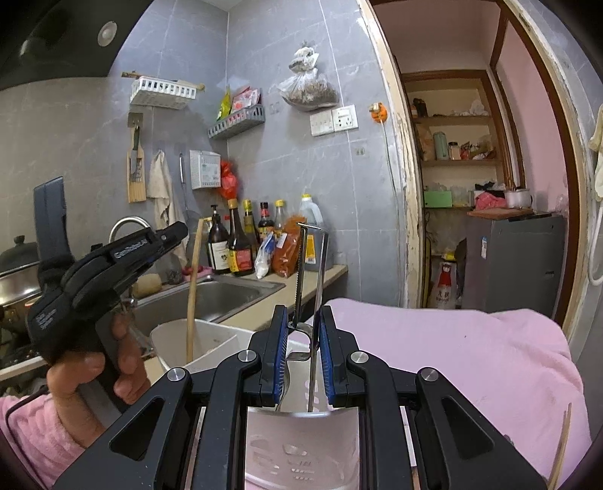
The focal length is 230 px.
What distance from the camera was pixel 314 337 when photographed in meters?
0.115

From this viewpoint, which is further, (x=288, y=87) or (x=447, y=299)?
(x=447, y=299)

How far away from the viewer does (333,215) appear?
2.559ft

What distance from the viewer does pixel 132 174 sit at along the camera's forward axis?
2.018 feet

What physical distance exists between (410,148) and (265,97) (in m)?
0.621

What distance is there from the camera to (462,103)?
4.288 ft

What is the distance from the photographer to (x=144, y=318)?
557mm

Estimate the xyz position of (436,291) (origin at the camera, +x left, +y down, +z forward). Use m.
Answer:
(-0.985, 0.283, 1.439)

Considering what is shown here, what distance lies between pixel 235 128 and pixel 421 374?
3.290 ft

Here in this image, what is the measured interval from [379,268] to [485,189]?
145.5 centimetres

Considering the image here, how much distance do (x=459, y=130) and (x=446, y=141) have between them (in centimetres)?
18.1

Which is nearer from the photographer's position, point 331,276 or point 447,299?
point 331,276

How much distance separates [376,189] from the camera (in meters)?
0.685

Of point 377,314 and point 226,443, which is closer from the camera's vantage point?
point 226,443

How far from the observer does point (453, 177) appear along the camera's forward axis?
154.5cm

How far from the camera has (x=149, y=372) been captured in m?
0.271

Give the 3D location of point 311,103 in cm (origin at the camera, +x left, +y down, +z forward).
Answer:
(-4.1, -49.5, 66.3)
